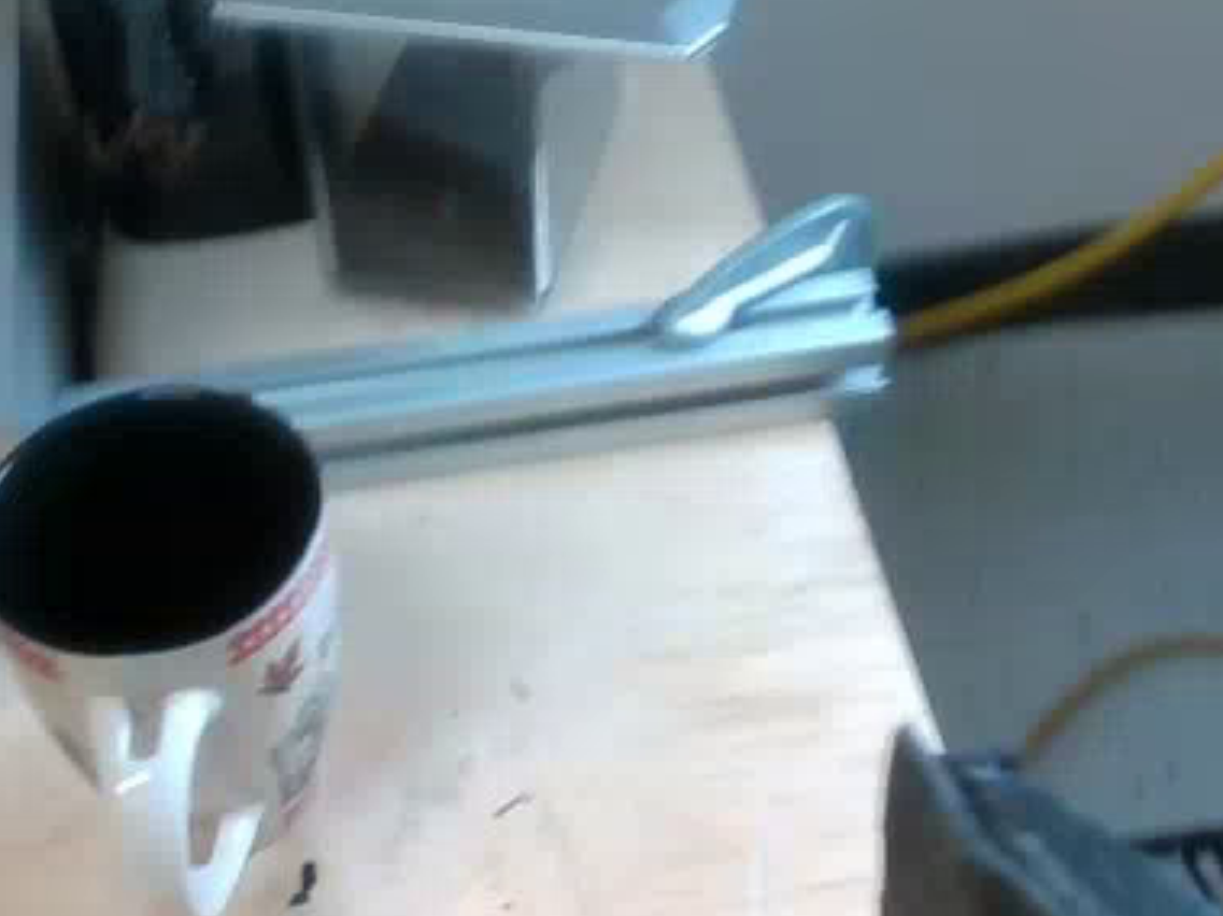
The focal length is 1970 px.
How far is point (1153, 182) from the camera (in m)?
1.618
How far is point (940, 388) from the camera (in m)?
1.802
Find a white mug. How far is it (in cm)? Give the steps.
Position in the image: (150, 566)
Opposite edges: (81, 408), (295, 812)
Span in the image = sqrt((295 - 81)^2 + (812 - 408)^2) = 457 px
Physical span: about 11.2 cm
Distance = focal length * physical span / span in the image = 1970 * 11.2 / 457 = 48.3 cm
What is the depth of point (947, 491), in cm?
171.8
